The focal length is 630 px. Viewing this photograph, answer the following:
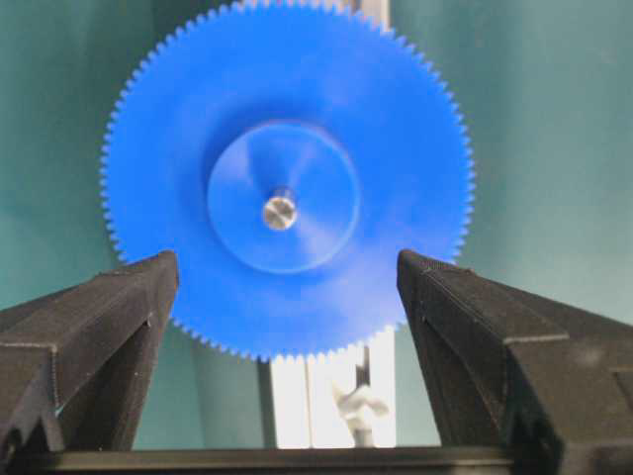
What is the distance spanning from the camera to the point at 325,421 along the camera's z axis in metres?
0.325

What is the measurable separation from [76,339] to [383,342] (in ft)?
0.719

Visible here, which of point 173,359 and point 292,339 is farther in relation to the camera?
point 173,359

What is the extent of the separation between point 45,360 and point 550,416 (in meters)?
0.074

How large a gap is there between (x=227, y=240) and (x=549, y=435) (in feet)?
0.588

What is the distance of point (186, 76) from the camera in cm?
24.0

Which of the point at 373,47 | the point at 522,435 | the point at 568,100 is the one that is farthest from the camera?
the point at 568,100

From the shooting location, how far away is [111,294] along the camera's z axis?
4.93 inches

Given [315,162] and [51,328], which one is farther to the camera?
[315,162]

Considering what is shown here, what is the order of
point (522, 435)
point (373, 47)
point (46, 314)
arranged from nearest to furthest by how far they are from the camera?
point (522, 435) → point (46, 314) → point (373, 47)

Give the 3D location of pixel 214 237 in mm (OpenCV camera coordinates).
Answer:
(-37, 1, 257)

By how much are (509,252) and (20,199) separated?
25.0 cm

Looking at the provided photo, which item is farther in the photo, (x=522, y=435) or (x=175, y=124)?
(x=175, y=124)

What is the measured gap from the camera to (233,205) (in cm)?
24.7

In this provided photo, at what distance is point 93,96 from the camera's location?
302 millimetres

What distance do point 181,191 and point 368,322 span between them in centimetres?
9.5

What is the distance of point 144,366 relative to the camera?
141mm

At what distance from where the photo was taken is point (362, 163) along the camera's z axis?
249 millimetres

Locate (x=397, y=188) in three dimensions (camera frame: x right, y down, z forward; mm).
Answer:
(37, -18, 252)

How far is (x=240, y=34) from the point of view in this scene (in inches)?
9.24

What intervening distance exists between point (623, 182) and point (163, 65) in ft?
0.735

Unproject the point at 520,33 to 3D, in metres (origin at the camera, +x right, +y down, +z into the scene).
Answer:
(0.099, -0.092, 0.288)

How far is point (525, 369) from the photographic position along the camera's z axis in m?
0.090
